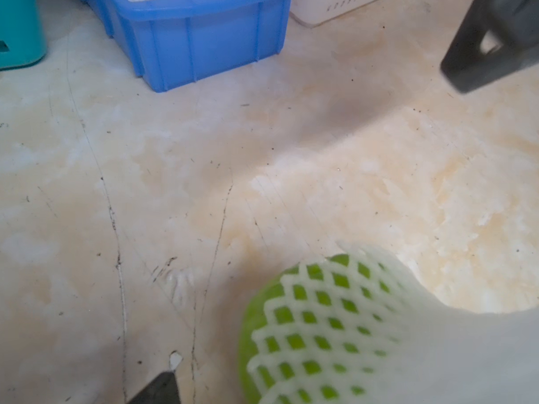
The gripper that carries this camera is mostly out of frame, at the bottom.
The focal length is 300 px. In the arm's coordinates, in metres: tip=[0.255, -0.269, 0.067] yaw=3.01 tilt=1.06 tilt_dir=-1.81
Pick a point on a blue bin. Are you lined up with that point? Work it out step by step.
Blue bin: at (191, 36)
Where the gripper would land, going straight down: (284, 400)
Offset right in the picture ≈ -0.076 m
Offset up in the picture ≈ 0.193 m
Picture right, in the arm's axes = (cos(yaw), sin(yaw)) = (cos(3.01), sin(3.01)) = (-0.991, 0.131)
Picture up, in the arm's axes = (-sin(yaw), cos(yaw)) = (-0.131, -0.991)
Move = offset right · picture right + offset up · picture up = -0.076 · (-0.991, 0.131) + 0.193 · (-0.131, -0.991) = (0.050, -0.201) m
Goal = tip + move = (0.255, -0.269) + (0.050, -0.201) = (0.305, -0.470) m
Distance to move = √(0.050² + (-0.201)²) = 0.207 m
Lined up (within 0.02 m)? 0.207 ≥ 0.02, so no
